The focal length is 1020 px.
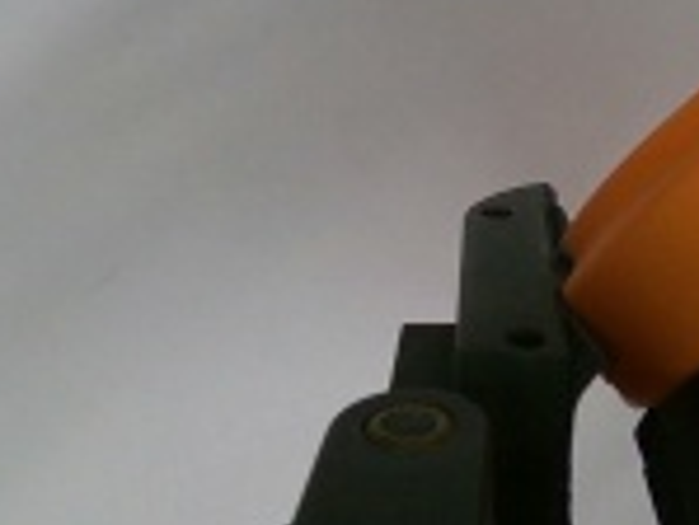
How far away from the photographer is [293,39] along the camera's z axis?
0.727ft

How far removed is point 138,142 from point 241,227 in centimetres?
2.7

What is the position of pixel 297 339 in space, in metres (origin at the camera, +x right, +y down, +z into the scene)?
(-0.010, 0.017, 0.224)

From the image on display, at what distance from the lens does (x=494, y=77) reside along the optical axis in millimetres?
227

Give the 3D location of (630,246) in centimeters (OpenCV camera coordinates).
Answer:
(2.4, -0.1, 8.4)

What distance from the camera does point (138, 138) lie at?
0.717 ft

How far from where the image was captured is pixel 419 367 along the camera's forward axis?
94mm

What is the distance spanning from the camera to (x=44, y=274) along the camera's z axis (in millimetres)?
218

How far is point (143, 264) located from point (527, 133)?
88mm

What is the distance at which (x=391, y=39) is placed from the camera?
0.224m

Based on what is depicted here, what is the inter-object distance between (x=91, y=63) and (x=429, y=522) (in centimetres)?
17.2

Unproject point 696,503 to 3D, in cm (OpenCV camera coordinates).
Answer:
(3.0, 2.1, 8.5)

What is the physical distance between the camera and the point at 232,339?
0.729ft

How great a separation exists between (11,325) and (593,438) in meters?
0.128

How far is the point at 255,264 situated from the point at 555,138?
2.87 inches

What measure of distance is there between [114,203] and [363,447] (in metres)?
0.154

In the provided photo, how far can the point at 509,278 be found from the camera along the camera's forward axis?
95 mm

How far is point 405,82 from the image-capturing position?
0.225 m
